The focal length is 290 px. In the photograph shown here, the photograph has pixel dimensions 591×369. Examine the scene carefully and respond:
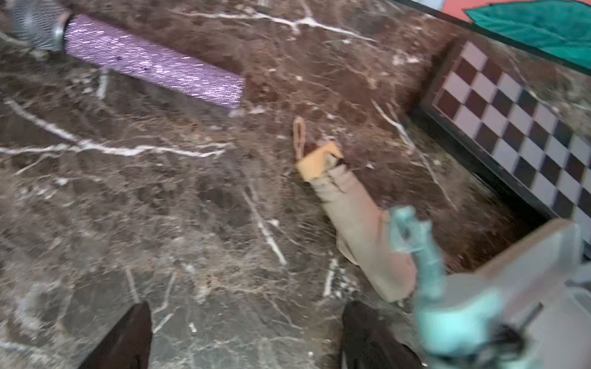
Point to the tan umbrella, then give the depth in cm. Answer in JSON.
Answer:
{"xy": [354, 230], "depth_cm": 32.3}

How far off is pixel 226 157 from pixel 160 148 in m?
0.072

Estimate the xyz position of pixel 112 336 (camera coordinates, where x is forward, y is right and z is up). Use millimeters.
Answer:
(75, -49, -37)

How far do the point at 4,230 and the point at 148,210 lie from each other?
125 millimetres

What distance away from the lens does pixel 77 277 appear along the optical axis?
9.77 inches

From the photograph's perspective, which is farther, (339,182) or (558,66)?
(558,66)

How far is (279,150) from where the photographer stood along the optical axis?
1.122ft

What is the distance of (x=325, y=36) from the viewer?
1.295 feet

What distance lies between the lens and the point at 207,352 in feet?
0.927

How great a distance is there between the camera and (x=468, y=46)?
1.459 ft

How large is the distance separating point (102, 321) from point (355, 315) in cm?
25.8

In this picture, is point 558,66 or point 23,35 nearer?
point 23,35

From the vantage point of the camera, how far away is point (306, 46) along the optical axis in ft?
1.248

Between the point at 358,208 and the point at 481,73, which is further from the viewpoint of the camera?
the point at 481,73

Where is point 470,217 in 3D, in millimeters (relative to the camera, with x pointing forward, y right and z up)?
(427, 216, -35)

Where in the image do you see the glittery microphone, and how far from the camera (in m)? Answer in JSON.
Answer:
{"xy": [148, 63], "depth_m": 0.269}

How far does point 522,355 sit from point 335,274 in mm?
170

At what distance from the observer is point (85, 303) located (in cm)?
24.8

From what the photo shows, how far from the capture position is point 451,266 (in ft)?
1.321
